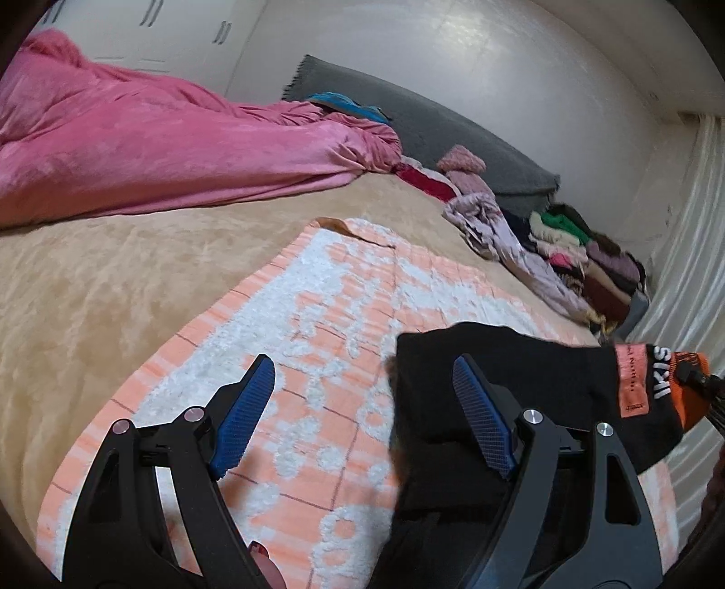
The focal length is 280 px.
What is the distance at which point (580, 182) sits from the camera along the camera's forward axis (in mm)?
1685

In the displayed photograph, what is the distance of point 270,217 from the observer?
0.436 meters

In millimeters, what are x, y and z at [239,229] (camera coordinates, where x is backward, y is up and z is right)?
(-361, 84, -173)

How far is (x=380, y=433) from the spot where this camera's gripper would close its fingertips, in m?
0.097

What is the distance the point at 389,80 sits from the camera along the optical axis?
1.703 m

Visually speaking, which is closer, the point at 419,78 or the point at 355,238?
the point at 355,238

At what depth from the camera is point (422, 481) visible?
14.1 centimetres

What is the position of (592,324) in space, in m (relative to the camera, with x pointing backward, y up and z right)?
(-1.369, -0.234, 1.527)

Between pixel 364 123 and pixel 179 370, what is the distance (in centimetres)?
140.9

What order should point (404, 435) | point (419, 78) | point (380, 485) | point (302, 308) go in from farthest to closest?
point (419, 78), point (302, 308), point (404, 435), point (380, 485)

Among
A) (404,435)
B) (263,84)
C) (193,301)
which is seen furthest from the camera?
(263,84)

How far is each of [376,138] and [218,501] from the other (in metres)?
1.437

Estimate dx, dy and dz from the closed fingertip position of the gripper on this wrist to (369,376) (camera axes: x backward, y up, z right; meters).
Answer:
(-0.103, -0.041, 0.007)

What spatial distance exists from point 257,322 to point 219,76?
2.690 meters

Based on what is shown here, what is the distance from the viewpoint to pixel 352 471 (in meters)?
0.157

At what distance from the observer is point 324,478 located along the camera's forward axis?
0.477 feet

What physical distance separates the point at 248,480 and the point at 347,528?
0.214ft

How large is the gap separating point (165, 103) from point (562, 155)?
98.64 inches

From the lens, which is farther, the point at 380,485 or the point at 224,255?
the point at 224,255

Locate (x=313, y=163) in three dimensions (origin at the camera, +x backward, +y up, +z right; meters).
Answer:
(-0.605, 0.294, -0.114)

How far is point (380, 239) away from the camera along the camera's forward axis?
0.512m

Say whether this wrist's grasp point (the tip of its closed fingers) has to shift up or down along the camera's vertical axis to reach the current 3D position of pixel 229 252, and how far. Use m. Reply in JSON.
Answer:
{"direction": "up", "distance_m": 0.078}

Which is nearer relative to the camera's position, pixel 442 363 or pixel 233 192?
pixel 442 363

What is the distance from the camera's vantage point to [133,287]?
193 mm

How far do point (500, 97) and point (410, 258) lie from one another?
2052 millimetres

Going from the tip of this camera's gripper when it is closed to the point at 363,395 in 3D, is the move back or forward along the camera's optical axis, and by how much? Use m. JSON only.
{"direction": "forward", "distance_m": 0.084}

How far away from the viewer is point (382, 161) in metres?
1.327
